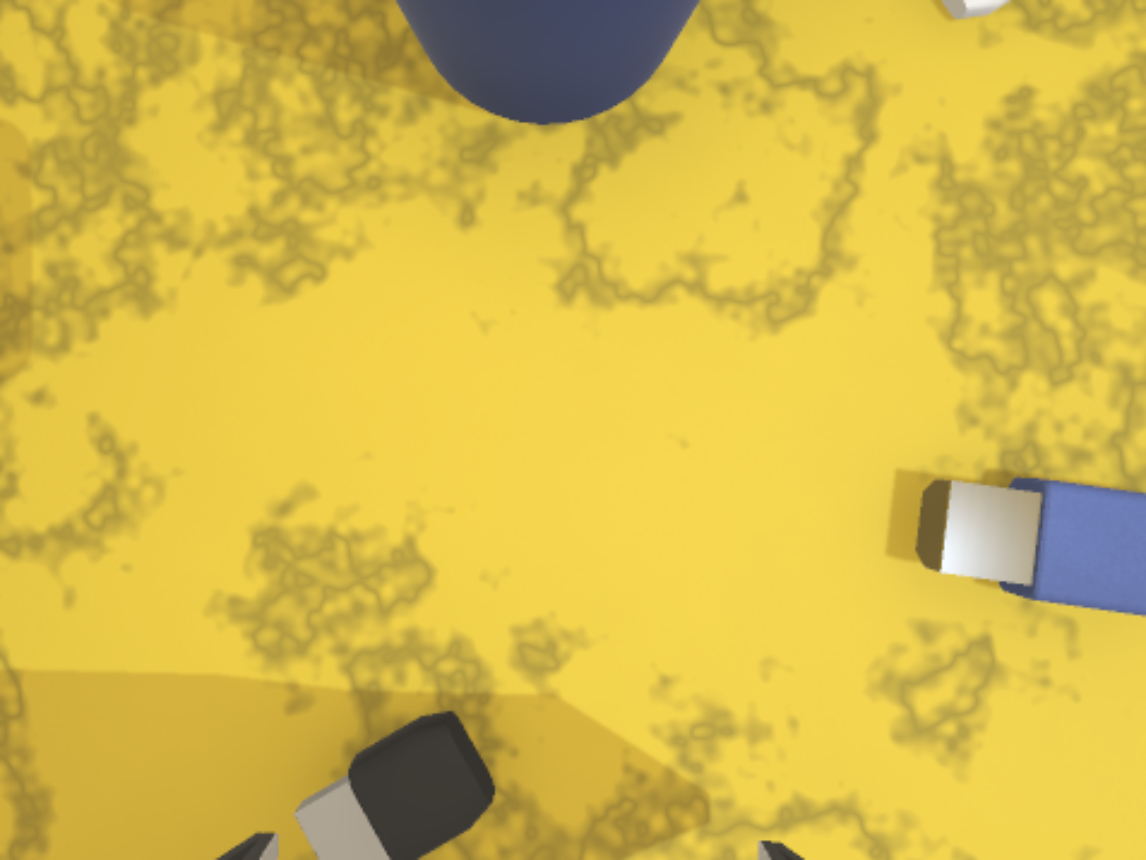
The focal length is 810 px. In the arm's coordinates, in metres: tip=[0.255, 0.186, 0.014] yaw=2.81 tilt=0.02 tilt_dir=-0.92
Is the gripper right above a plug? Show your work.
Plug: pixel (400, 798)
Where the gripper would land: (520, 806)
Gap right in the picture ≈ -0.023 m
Gap up in the picture ≈ 0.007 m
Picture right, in the arm's axes = (cos(yaw), sin(yaw)) = (cos(2.81), sin(2.81)) = (-0.946, 0.326)
Picture up, in the arm's axes = (-sin(yaw), cos(yaw)) = (-0.326, -0.946)
Move = gap right × picture right + gap up × picture up = -0.023 × (-0.946, 0.326) + 0.007 × (-0.326, -0.946) = (0.019, -0.014) m
Goal = tip + move = (0.255, 0.186) + (0.019, -0.014) = (0.274, 0.172) m
Distance to move = √(0.019² + (-0.014)²) = 0.024 m
Lined up (within 0.02 m)? 0.024 ≥ 0.02, so no
